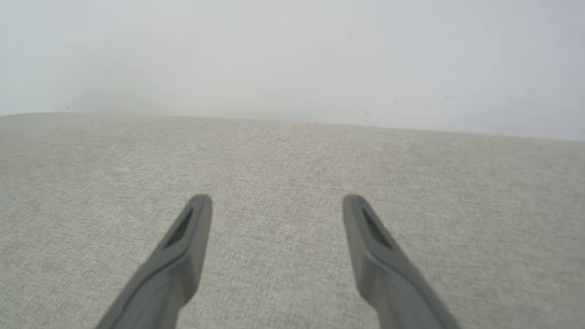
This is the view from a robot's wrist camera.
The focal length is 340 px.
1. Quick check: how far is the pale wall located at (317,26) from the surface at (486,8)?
20.6 centimetres.
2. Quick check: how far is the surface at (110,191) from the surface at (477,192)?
27.9 centimetres.
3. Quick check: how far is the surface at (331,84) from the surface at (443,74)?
15.2 centimetres.
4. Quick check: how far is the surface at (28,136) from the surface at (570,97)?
68.4 centimetres.
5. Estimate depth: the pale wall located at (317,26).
47.5 centimetres.
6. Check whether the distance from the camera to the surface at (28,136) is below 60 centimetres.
Yes.
